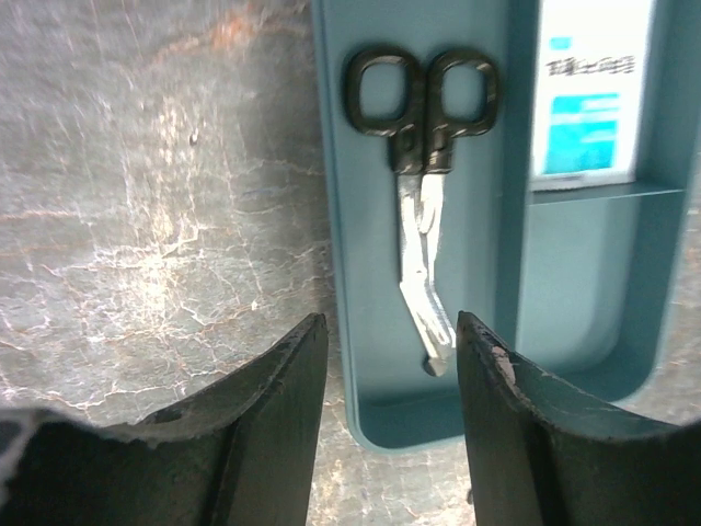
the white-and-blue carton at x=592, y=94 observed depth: 7.2 inches
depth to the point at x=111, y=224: 7.2 inches
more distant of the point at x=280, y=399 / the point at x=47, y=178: The point at x=47, y=178
